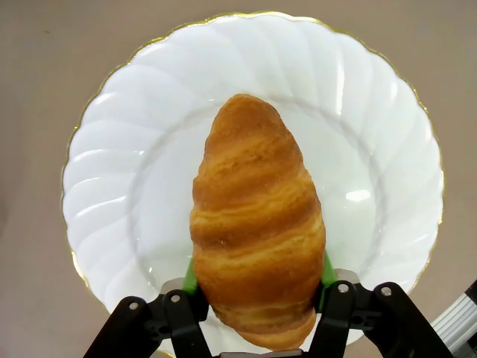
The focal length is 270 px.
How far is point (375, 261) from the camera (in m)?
0.148
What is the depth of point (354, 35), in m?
0.118
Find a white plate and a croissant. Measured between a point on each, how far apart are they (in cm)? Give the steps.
White plate: pixel (358, 122), depth ≈ 12.1 cm
Croissant: pixel (257, 227), depth ≈ 9.6 cm
Difference in the image plane ≈ 6.9 cm
Depth difference = 12.1 - 9.6 = 2.5 cm
Distance = √(difference in the image plane² + depth difference²) = √(6.9² + 2.5²) = 7.3 cm
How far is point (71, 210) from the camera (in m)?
0.128
